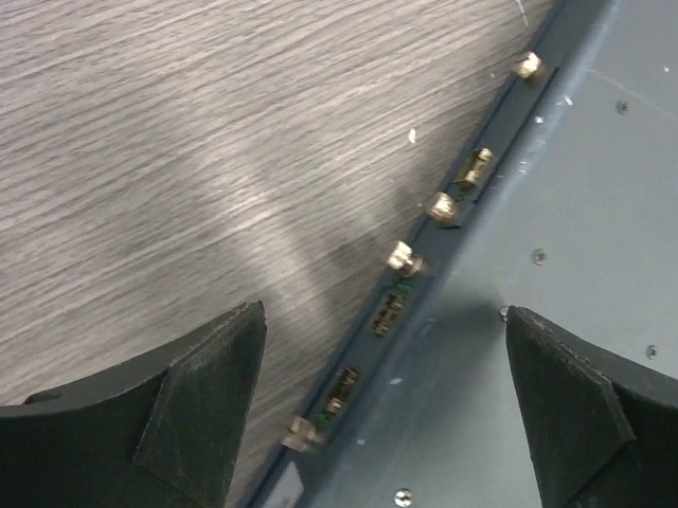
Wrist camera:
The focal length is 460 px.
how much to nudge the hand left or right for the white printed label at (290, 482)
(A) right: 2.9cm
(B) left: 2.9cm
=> (B) left: 2.9cm
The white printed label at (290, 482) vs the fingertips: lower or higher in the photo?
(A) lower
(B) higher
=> (A) lower
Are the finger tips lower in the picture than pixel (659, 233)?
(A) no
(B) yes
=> (B) yes
